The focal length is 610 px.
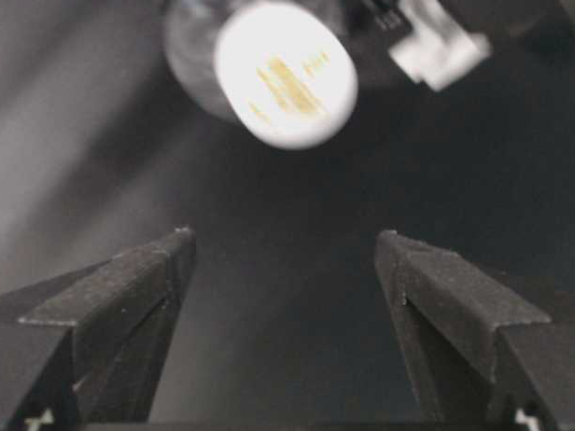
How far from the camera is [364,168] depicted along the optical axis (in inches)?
14.02

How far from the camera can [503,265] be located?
0.388 metres

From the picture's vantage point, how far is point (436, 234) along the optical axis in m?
0.376

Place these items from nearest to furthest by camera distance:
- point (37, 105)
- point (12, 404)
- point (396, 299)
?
point (12, 404), point (396, 299), point (37, 105)

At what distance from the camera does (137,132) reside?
0.337 m

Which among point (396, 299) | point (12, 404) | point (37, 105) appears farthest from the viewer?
point (37, 105)

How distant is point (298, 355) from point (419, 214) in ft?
0.403

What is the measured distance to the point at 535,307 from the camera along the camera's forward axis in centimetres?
9.3

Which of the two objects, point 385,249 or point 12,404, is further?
point 385,249

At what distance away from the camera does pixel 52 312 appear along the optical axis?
0.093 m

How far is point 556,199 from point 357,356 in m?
0.161

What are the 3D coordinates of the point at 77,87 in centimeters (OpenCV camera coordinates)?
(-11.3, -6.9, 32.5)

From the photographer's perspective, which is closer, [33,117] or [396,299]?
[396,299]

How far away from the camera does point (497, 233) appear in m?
0.379

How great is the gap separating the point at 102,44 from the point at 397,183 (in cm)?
18.2

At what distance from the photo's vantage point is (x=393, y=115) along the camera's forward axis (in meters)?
0.345

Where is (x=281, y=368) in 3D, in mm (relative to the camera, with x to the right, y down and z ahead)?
(-4, 102, 403)

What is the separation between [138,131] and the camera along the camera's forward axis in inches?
13.26

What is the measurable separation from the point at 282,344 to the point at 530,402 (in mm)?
327

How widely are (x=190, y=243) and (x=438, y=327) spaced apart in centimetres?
6.7

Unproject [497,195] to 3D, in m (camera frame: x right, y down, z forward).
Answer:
(0.128, -0.012, 0.369)

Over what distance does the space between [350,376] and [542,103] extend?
0.211 metres

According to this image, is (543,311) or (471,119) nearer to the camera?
(543,311)
